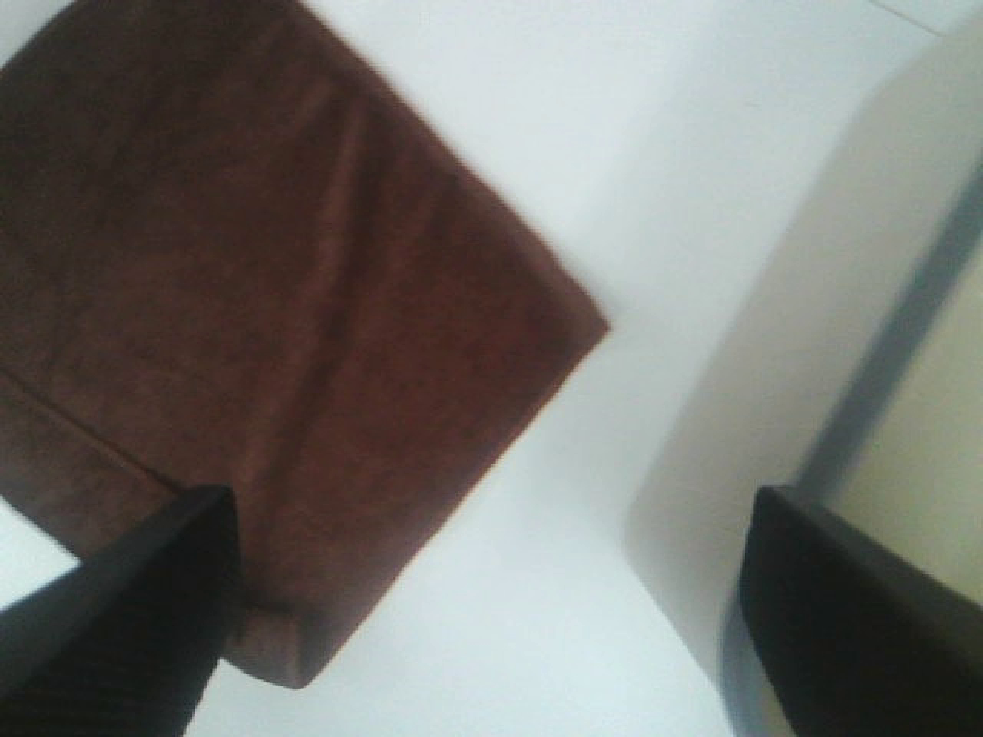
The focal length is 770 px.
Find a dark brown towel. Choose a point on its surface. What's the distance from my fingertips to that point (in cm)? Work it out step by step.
Where the fingertips would meet: pixel (493, 541), depth ≈ 12.0 cm
Dark brown towel: pixel (268, 295), depth ≈ 36.8 cm
Ahead = object depth - fingertip depth = 36.8 - 12.0 = 24.8 cm
Right of the fingertips ≈ -10.7 cm
Down from the fingertips ≈ -5.4 cm
Distance = sqrt(ahead^2 + right^2 + down^2) = sqrt(24.8^2 + (-10.7)^2 + (-5.4)^2) = 27.5 cm
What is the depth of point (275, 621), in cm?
35.6
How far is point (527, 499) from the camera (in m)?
0.379
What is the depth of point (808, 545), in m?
0.100
